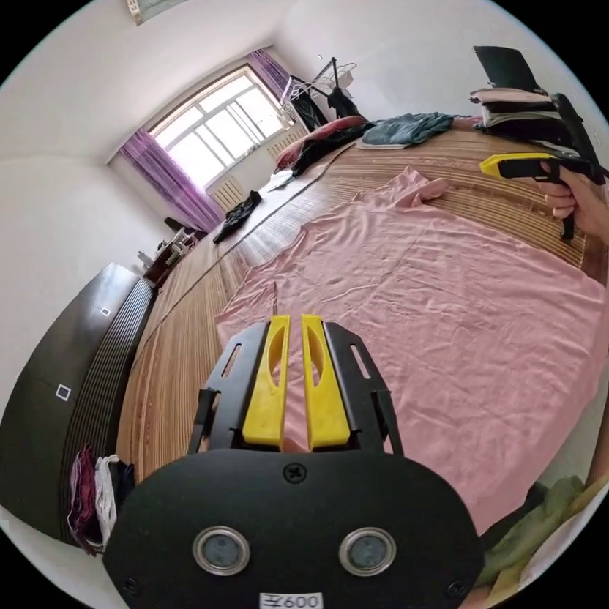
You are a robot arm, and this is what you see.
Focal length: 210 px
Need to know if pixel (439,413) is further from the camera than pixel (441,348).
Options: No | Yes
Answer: No
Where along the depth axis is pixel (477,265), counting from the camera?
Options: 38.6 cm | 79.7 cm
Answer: 38.6 cm
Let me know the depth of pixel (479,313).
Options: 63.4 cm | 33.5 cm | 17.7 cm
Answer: 33.5 cm
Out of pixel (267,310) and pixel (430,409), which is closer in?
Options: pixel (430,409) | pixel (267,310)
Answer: pixel (430,409)
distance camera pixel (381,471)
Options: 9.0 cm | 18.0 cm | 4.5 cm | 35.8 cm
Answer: 4.5 cm
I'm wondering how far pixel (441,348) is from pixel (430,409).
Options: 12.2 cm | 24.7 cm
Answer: 12.2 cm
